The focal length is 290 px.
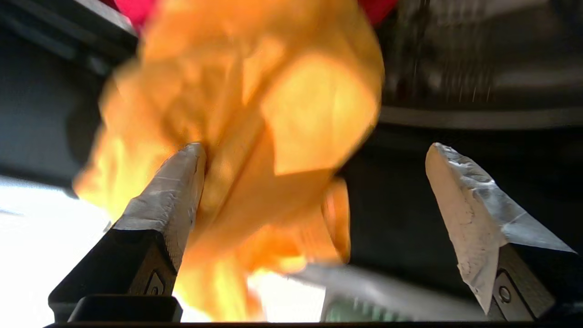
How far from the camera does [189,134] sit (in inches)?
4.68

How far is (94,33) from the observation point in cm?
16.6

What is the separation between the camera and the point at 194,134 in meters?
0.119
